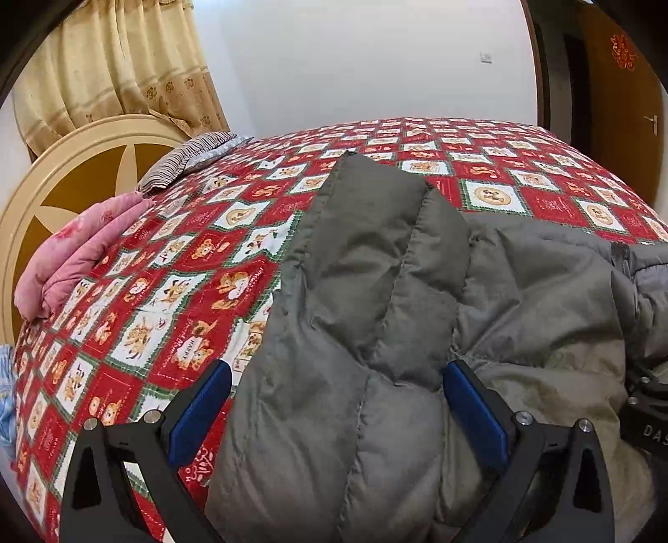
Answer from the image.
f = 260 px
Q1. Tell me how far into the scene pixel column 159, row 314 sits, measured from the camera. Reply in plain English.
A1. Close to 9.5 in.

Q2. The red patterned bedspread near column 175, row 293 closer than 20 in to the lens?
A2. yes

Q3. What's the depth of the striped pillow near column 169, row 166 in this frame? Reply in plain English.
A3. That's 35.7 in.

